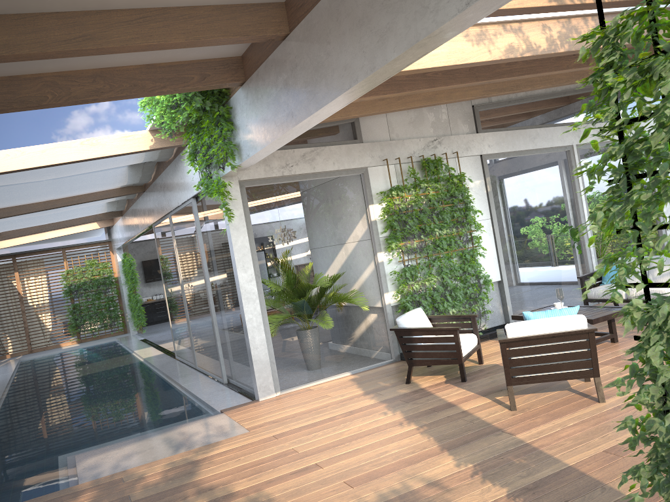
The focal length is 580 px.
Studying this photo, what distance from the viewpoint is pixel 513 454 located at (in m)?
4.14

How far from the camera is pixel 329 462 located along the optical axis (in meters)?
4.59

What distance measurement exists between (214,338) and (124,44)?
17.0ft

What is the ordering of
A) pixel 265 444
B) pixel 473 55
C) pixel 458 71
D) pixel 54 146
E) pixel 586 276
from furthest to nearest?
1. pixel 586 276
2. pixel 54 146
3. pixel 458 71
4. pixel 473 55
5. pixel 265 444

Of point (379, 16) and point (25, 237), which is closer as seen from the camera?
point (379, 16)

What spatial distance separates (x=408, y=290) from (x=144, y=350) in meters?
8.31

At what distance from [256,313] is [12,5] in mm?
4177

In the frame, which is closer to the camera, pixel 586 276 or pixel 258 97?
pixel 258 97

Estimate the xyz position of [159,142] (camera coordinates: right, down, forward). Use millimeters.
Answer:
(-2387, -1471, 7883)

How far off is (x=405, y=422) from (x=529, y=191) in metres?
5.21

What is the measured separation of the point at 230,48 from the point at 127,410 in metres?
5.20

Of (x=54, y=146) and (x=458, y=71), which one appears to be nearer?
(x=458, y=71)

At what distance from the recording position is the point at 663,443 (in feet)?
7.53

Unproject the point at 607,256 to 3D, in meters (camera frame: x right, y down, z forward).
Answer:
(1.15, 0.02, 2.45)

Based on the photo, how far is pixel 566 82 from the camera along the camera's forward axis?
8.85 m

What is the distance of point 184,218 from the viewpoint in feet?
29.5

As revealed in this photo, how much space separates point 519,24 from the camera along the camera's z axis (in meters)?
6.12

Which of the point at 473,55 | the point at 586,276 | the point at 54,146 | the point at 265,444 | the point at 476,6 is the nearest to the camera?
the point at 476,6

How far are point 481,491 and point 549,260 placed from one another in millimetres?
6218

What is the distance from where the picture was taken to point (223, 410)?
6.77m

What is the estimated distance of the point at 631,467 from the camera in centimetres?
244

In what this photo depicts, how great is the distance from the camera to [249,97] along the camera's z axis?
561 cm

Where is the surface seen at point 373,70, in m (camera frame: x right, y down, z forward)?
(0.24, -1.12, 3.61)
